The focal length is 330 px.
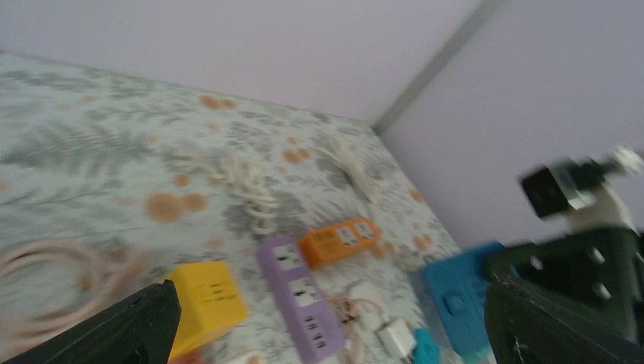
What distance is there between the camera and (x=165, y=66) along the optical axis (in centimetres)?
54.7

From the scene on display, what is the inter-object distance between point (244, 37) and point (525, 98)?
2.030 feet

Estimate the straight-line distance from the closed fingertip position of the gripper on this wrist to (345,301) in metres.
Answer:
0.392

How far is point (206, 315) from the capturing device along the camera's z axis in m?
0.254

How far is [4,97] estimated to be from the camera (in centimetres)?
38.5

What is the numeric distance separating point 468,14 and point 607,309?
2.602ft

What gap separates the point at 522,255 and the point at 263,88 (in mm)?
590

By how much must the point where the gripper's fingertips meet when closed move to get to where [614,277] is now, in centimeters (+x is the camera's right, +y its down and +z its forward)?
(17.1, 2.3, 9.8)

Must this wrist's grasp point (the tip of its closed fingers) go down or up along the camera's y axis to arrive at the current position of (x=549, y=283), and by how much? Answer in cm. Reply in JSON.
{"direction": "down", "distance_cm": 3.4}

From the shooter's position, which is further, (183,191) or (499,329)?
(183,191)

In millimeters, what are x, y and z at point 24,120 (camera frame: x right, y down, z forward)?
(-349, -70, 380)

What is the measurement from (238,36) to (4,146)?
36.0 cm

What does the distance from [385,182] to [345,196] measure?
0.174 meters

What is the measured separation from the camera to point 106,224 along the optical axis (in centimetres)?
35.6

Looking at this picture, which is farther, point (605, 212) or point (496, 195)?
point (496, 195)

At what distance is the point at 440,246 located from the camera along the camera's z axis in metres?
0.740

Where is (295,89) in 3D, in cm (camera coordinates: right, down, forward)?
(-6.3, -20.5, 73.2)

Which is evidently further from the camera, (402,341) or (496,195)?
(496,195)

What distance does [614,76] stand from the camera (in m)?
0.629

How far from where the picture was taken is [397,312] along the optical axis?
52.3 cm

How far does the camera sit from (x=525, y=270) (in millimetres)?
216

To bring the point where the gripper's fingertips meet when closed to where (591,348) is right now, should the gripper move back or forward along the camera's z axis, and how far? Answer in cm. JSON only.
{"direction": "back", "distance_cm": 3.8}

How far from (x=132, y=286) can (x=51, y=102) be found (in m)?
0.272

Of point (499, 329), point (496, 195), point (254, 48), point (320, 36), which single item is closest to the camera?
point (499, 329)

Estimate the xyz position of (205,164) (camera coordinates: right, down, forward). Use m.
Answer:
(-0.171, -0.024, 0.476)

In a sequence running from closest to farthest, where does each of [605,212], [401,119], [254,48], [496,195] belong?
[605,212] < [254,48] < [496,195] < [401,119]

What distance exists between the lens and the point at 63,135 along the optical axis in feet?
1.298
